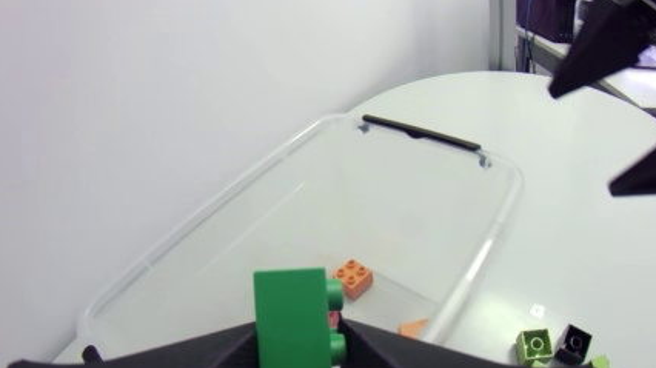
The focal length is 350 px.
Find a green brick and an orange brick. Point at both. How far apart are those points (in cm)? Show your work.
Green brick: pixel (302, 345), depth ~ 8.9 cm
Orange brick: pixel (353, 273), depth ~ 37.1 cm
Difference in the image plane ~ 5.6 cm
Depth difference = 37.1 - 8.9 = 28.2 cm
Straight-line distance = sqrt(difference in the image plane**2 + depth difference**2) = sqrt(5.6**2 + 28.2**2) = 28.8 cm
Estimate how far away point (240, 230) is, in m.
0.275
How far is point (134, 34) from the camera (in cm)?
34.9
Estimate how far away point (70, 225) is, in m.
0.377
